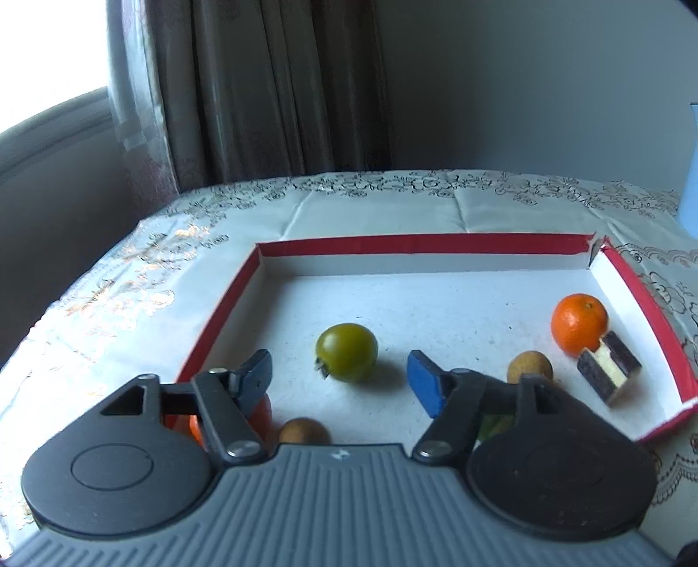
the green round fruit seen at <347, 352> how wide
0.035 meters

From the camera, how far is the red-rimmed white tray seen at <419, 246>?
0.261 meters

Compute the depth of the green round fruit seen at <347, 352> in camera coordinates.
0.175 meters

